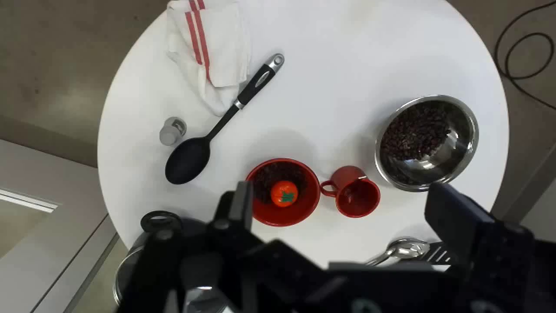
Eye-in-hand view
**At which pixel can you see the black spoon, and how far away, in centimetres?**
(189, 161), 66 cm

**Find the red bowl. Give the pixel, then the depth in centimetres.**
(300, 213), 70 cm

**What's the distance to the steel bowl from the camera position, in centimetres? Roughly is fine.**
63 cm

**From this vantage point, how far off is the towel, in centimetres? Roughly is fine.**
59 cm

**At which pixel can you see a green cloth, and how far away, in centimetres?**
Not found

